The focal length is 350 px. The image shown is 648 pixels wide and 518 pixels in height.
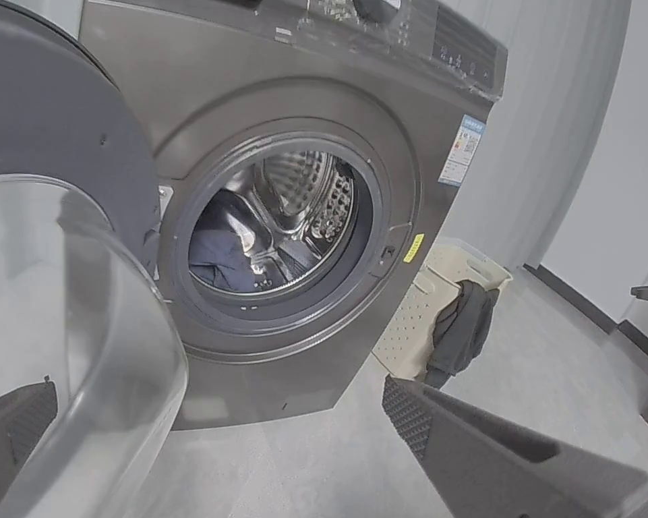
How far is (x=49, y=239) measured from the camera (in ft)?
0.532

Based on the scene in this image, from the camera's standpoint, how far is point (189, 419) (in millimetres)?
629

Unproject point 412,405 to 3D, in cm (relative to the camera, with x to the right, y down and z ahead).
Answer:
(2.7, 4.2, 10.2)

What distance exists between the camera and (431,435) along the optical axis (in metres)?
0.092

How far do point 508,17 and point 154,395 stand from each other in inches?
62.69

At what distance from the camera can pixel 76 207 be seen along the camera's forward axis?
0.184 metres

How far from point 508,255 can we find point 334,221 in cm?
193.6

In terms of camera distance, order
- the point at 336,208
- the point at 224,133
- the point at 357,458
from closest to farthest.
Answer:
the point at 224,133, the point at 336,208, the point at 357,458

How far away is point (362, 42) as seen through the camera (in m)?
0.360

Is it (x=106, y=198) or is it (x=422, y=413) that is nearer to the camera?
(x=422, y=413)

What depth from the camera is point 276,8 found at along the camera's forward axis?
294 millimetres

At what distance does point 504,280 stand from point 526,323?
2.920 feet

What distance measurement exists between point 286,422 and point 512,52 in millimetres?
1602

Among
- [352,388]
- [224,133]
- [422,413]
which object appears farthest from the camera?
[352,388]

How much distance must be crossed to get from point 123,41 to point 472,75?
459 mm

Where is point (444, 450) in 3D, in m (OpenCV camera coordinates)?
(0.032, 0.048, 0.087)

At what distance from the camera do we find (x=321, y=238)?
65.0 centimetres

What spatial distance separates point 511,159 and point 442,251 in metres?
0.786

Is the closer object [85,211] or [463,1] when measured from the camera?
[85,211]

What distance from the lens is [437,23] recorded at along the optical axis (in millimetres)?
400

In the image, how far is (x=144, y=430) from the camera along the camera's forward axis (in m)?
0.273

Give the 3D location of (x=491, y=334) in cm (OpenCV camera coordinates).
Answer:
(73.8, 33.2, 154.8)

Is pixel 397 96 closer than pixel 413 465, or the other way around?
pixel 397 96
